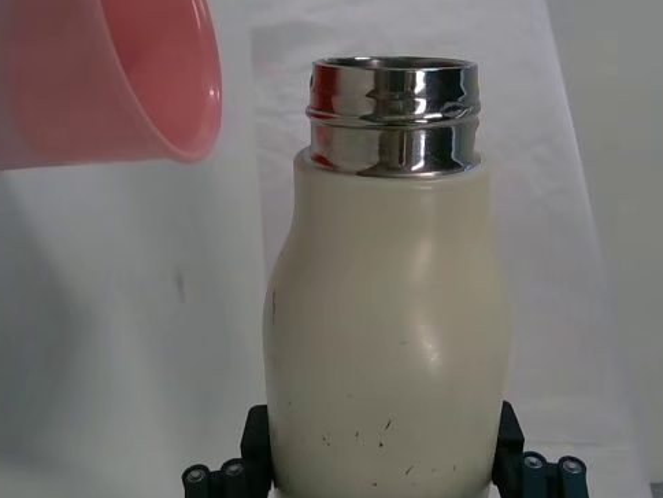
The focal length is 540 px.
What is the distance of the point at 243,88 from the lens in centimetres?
49.2

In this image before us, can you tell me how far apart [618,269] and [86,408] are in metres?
0.67

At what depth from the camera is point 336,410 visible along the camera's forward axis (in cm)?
12.8

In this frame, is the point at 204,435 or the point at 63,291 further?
the point at 204,435

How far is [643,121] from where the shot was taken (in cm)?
70.5

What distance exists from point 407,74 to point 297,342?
2.55 inches

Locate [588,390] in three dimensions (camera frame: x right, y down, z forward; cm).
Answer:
(22.6, 12.4, 46.3)

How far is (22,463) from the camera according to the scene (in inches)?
7.08

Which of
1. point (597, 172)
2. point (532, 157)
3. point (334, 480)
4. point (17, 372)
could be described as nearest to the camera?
point (334, 480)

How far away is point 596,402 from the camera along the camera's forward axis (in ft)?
1.51

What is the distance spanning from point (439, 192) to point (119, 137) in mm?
72

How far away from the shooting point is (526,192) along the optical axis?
516 millimetres

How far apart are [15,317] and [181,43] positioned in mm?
107

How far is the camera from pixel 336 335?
0.12m

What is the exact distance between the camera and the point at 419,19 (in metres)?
0.58

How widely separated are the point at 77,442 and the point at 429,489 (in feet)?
0.46

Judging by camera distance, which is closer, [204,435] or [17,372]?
[17,372]

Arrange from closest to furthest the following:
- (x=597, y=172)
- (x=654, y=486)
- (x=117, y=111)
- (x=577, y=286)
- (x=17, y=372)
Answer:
(x=117, y=111)
(x=17, y=372)
(x=577, y=286)
(x=654, y=486)
(x=597, y=172)

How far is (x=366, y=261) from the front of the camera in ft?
0.39

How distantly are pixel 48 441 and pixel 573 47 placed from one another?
2.527ft

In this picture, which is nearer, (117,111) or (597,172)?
(117,111)

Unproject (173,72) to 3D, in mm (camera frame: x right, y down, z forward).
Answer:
(-47, -53, 164)

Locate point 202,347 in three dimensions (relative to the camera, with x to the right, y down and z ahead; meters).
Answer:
(-0.078, 0.060, 0.332)
